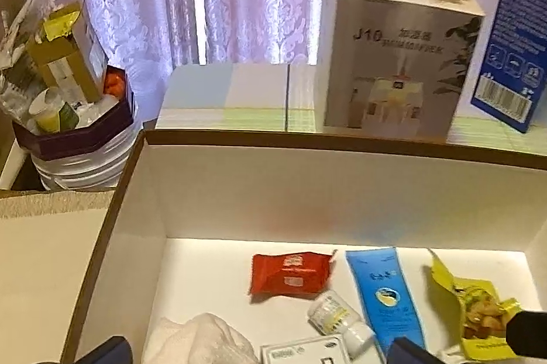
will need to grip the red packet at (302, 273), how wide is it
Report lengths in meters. Roughly 0.031 m
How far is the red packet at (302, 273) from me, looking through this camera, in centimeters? Roughly 31.9 cm
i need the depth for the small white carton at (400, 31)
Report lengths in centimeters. Roughly 32.7 cm
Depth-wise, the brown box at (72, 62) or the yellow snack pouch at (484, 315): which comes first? The yellow snack pouch
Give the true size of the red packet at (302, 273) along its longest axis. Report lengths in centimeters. Roughly 5.9 cm
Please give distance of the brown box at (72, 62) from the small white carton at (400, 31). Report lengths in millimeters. Roughly 729 mm
